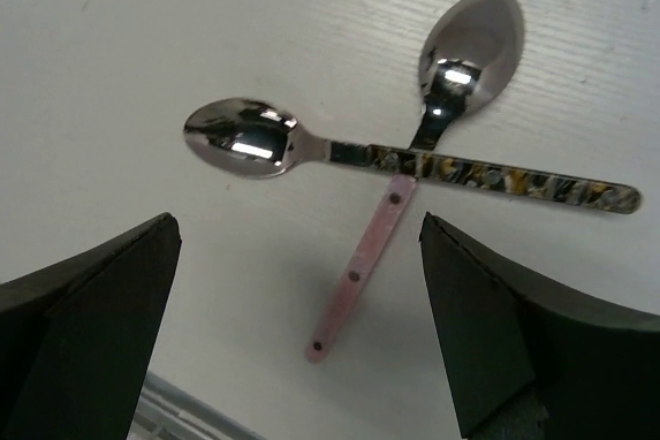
With a tolerance of 3.7 centimeters, is the gripper pointed at the pink-handled spoon near <472, 48>? Yes or no?
Answer: No
Looking at the gripper, is the dark patterned handle near <564, 189> off to its left or its right?
Answer: Right
Looking at this photo, what's the depth of the pink-handled spoon near <472, 48>? Roughly is fine.
Answer: ~21 centimeters
Distance the end effector must still advance to come level with the pink handle near <401, 189>? Roughly is fine.
Answer: ~5 centimeters
Along the approach direction, how far must the gripper still advance to reach the dark patterned handle near <564, 189>? Roughly is fine.
Answer: ~3 centimeters
how much do we shift the wrist sideways to center the fingers on the pink handle near <401, 189>
Roughly is fine.
Answer: 5 centimeters right
